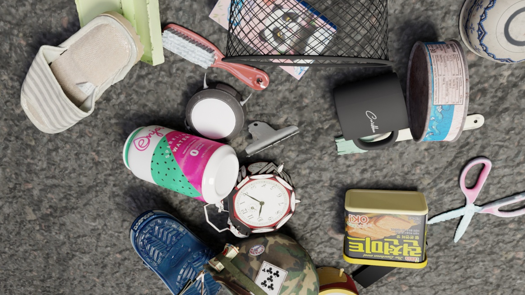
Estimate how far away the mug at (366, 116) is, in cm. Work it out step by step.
Edge pixels: (364, 79), (380, 148)
Physical size ≈ 10.2 cm
Size in pixels = √((380 − 364)² + (148 − 79)²) = 71 px
Focal length ≈ 410 px
Distance from the camera = focal length × physical size / size in pixels = 410 × 10.2 / 71 = 58.9 cm
